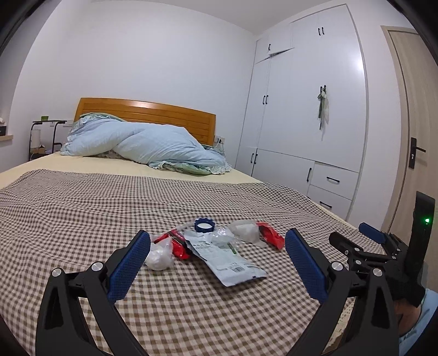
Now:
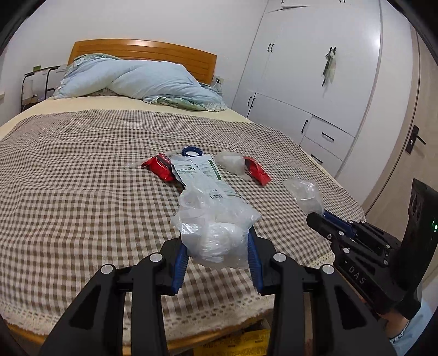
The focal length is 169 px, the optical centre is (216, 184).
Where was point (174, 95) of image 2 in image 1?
[179, 160]
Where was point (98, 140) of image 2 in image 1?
[106, 210]
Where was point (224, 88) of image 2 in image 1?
[226, 147]
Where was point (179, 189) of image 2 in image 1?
[196, 267]
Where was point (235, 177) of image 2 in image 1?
[251, 246]
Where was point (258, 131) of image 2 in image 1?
[266, 190]
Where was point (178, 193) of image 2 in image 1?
[196, 271]
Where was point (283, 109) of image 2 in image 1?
[285, 162]
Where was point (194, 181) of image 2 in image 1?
[212, 255]
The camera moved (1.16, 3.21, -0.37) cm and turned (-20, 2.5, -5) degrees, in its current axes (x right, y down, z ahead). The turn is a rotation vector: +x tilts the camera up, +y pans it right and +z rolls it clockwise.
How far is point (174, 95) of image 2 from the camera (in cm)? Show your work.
Same point in image 1: (179, 160)
Lens distortion: too large to triangulate
Depth by eye ~ 97.1 cm
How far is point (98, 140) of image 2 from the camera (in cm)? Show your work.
Same point in image 1: (106, 210)
Lens distortion: too large to triangulate
Depth by eye ~ 36.8 cm
